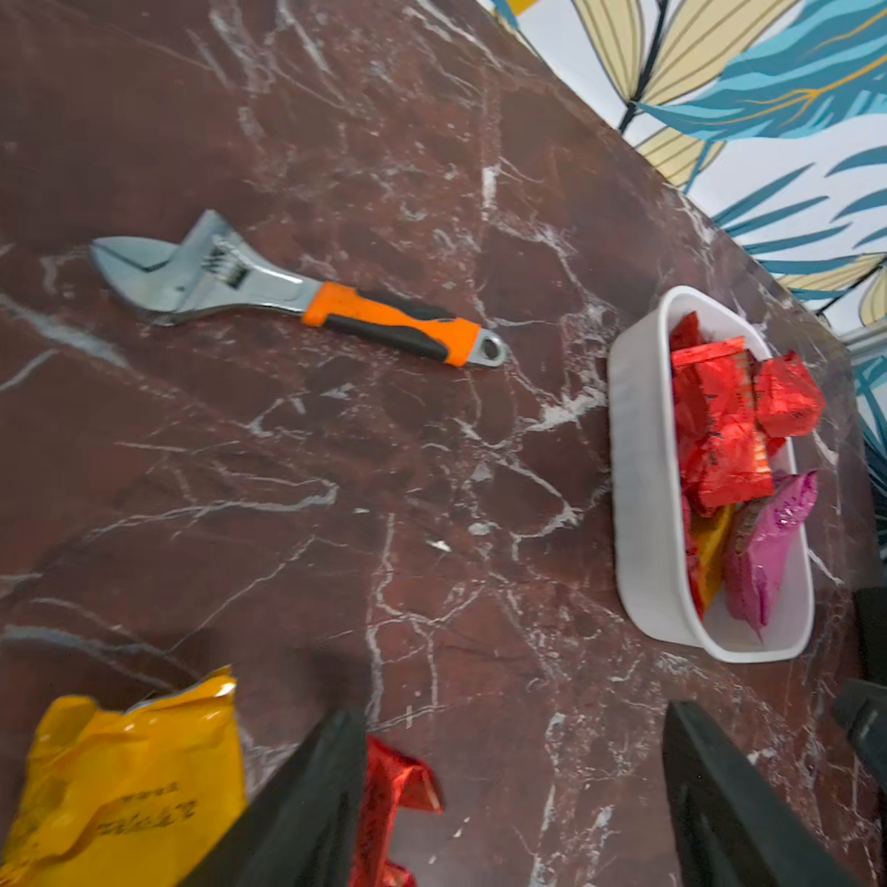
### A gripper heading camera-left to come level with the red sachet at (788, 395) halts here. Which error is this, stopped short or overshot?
overshot

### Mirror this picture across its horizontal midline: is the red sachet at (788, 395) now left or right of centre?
right

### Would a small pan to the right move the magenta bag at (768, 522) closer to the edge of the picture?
no

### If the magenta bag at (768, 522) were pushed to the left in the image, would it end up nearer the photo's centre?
yes

